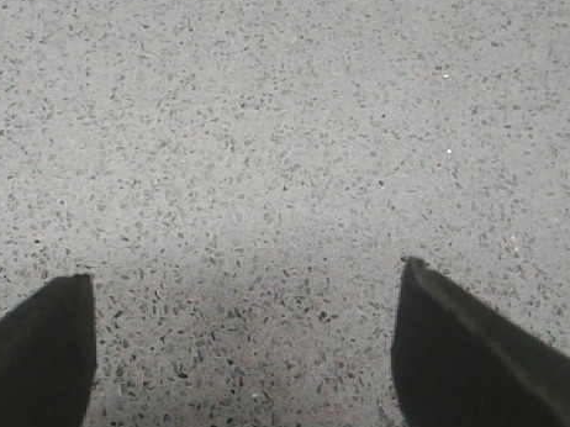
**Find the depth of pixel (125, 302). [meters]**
0.232 meters.

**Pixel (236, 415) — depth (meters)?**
0.224 meters.

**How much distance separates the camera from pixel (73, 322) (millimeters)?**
106 millimeters.

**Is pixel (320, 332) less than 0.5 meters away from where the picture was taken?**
Yes.

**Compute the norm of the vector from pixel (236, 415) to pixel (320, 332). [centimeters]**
4.3 centimeters.

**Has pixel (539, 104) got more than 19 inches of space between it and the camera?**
No.

